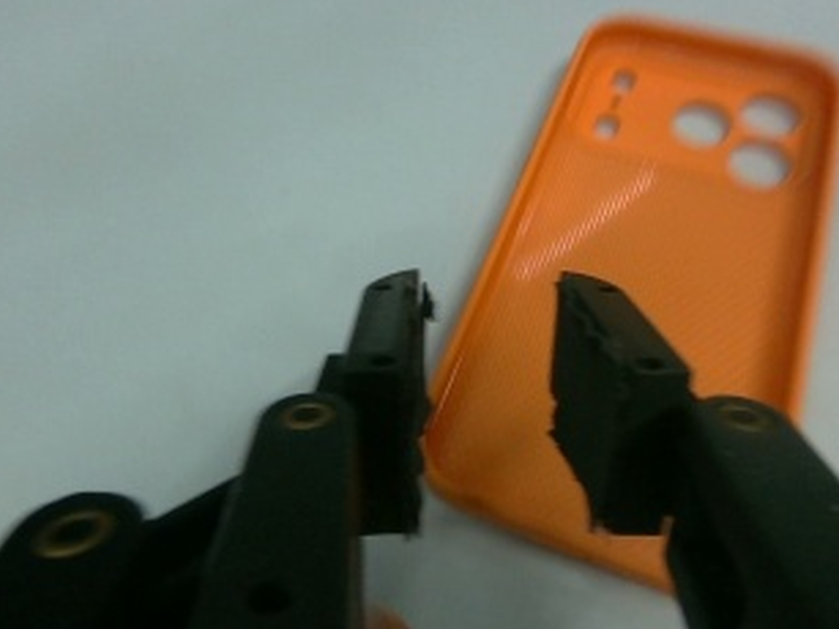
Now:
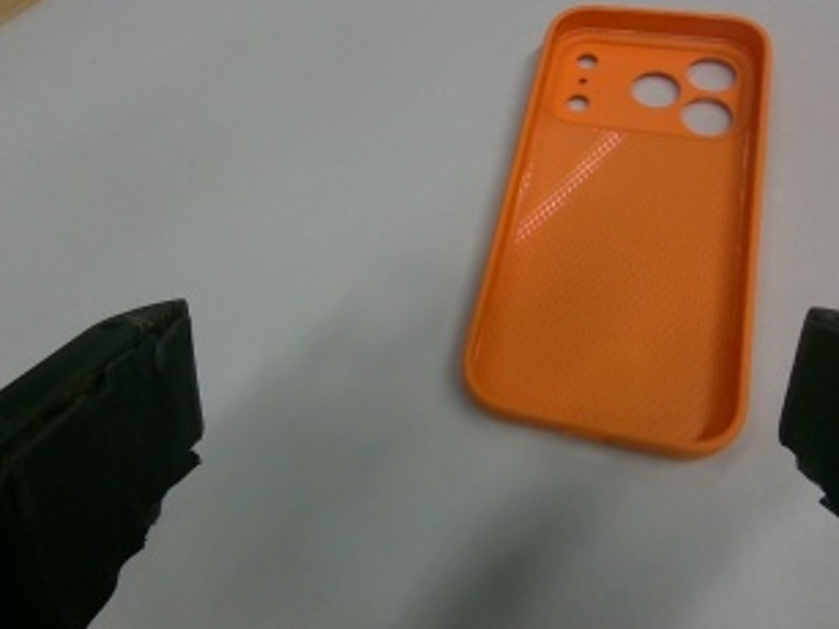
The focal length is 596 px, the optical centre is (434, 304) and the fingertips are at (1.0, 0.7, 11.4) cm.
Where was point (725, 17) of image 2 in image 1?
[794, 49]
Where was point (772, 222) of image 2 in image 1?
[828, 301]
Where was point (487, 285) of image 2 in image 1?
[464, 332]
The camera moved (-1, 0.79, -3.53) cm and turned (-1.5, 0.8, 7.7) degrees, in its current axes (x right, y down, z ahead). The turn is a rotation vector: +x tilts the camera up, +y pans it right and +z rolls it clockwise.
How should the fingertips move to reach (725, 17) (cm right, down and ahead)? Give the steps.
In image 1: (794, 49)
Lens distortion: small
Without the rotation = (794, 49) rotated by (1.5, -0.8, -7.7) degrees = (749, -13)
Shift in y = -13 − 17 = -30 px
Pixels from centre = -13 − 304 = -317 px
Depth = (focal length × move down − pixels from centre × move ahead) / shift = (596 × 0.79 − (-317) × (-3.53)) / (-30) = (470.84 − 1119.01) / (-30) = -648.17 / (-30) = 21.6 cm
Right of the camera ≈ 10.7 cm
Down from the camera ≈ -10.5 cm
From the fingertips = (right, down, depth) − fingertips = (10.7, -10.5, 21.6) − (1.0, 0.7, 11.4) = (9.7, -11.2, 10.2) cm
Is that point where the fingertips would close? no
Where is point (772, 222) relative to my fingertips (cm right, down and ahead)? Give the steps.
In image 1: (828, 301)
Lens distortion: small
Without the rotation = (828, 301) rotated by (1.5, -0.8, -7.7) degrees = (812, 234)
Shift in x = 812 − 772 = 40 px
Pixels from centre = 812 − 434 = 378 px
Depth = (focal length × move right − pixels from centre × move ahead) / shift = (596 × (-1) − 378 × (-3.53)) / 40 = (-596 − (-1334.34)) / 40 = 738.34 / 40 = 18.5 cm
Right of the camera = (x − centre x) × depth / focal length = (772 − 434) × 18.5 / 596 = 10.5 cm
Down from the camera = (y − centre y) × depth / focal length = (222 − 304) × 18.5 / 596 = -2.5 cm
From the fingertips = (right, down, depth) − fingertips = (10.5, -2.5, 18.5) − (1.0, 0.7, 11.4) = (9.5, -3.2, 7.1) cm
Is that point where the fingertips would close? no
